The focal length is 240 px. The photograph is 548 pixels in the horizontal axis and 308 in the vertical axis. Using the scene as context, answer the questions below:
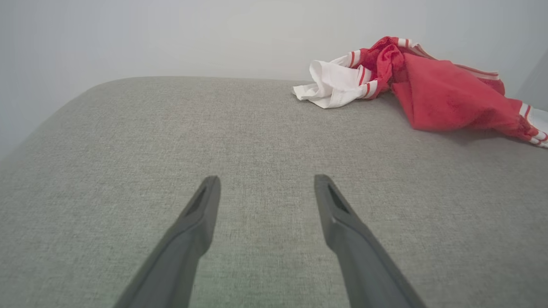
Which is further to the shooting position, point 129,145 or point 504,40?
point 504,40

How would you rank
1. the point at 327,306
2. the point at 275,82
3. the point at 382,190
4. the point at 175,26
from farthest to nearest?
the point at 175,26 → the point at 275,82 → the point at 382,190 → the point at 327,306

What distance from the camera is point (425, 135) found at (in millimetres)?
260

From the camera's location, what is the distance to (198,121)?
0.878ft

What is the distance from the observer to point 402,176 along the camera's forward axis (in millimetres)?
213

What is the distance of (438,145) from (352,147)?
0.096 metres

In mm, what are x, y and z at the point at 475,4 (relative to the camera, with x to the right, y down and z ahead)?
(437, -323, 476)

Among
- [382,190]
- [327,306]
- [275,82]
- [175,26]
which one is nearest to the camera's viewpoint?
[327,306]

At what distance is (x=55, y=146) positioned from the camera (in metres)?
0.241

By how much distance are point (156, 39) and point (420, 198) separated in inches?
21.09

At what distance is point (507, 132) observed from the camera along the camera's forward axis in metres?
0.259

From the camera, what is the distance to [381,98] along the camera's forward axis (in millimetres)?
328

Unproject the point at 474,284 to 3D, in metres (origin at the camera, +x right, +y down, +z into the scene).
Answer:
(0.131, 0.086, 0.153)

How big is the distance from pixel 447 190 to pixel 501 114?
11.0 cm

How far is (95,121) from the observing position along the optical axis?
10.78 inches

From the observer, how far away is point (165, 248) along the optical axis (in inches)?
2.61

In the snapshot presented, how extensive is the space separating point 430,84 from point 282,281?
25.4 cm

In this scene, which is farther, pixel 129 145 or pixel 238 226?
pixel 129 145

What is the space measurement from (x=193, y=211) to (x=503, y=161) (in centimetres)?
30.6

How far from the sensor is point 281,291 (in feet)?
0.481

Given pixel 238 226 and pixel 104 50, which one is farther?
pixel 104 50

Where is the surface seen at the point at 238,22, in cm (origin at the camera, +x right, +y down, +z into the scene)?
(-7.3, -26.8, 46.6)

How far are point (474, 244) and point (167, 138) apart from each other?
0.279 m
